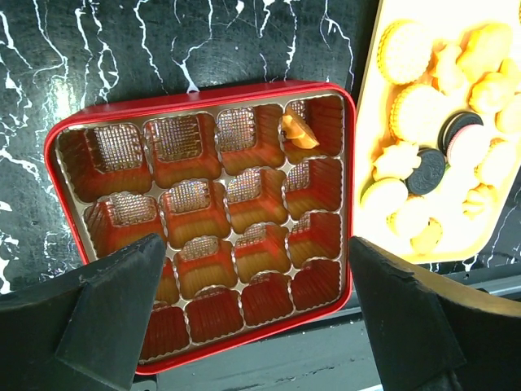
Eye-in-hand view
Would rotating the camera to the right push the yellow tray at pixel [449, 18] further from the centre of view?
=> No
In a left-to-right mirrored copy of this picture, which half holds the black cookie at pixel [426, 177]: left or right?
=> Left
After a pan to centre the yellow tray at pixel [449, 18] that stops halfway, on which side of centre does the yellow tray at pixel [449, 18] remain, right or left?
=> Right
